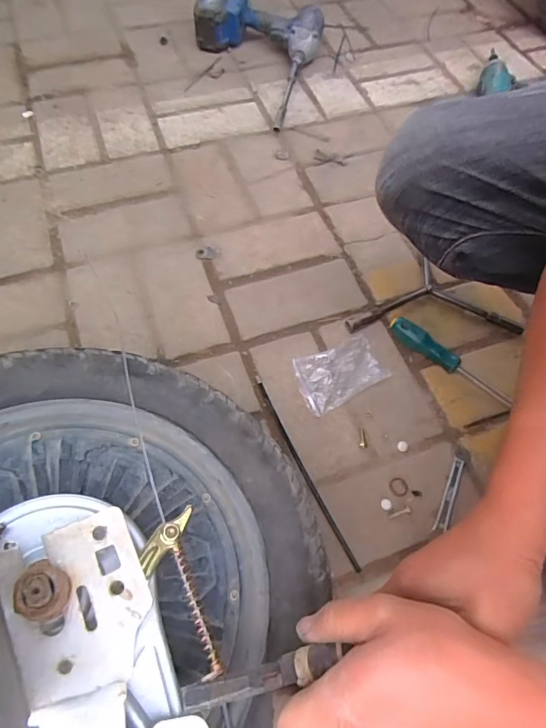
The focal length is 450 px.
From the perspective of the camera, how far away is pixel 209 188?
70.6cm

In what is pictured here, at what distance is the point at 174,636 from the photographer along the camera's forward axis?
10.79 inches

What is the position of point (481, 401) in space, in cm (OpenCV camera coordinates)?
(26.0, 4.7, 56.0)

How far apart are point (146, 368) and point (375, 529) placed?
0.30 metres

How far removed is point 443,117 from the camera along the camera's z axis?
398mm

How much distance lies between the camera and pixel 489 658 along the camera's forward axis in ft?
0.72

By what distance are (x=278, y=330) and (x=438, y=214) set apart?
0.836 ft

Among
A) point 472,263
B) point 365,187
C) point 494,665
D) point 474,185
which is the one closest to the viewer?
point 494,665

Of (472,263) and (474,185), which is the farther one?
(472,263)

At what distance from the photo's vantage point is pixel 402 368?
574mm

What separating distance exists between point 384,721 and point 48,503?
8.35 inches

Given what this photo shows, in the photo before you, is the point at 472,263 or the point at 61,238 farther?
the point at 61,238

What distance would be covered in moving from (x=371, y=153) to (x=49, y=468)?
70.5 cm

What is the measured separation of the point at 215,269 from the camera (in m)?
0.64

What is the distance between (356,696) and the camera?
0.713 ft

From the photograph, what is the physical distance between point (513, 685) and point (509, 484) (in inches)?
4.18

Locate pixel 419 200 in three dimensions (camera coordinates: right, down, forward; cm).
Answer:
(13.5, -15.1, 41.4)

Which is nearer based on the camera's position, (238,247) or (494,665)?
(494,665)

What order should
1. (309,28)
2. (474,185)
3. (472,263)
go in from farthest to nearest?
(309,28)
(472,263)
(474,185)

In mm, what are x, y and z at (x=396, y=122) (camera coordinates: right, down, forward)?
(223, -436, 808)

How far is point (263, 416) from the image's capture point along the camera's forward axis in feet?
1.77

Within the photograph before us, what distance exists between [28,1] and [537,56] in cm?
104.8

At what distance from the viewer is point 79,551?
0.24 metres
